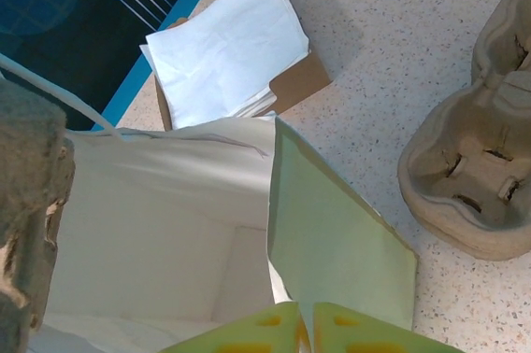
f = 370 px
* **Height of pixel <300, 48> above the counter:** 0.055 m.
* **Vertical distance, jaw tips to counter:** 0.257 m.
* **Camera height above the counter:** 0.347 m.
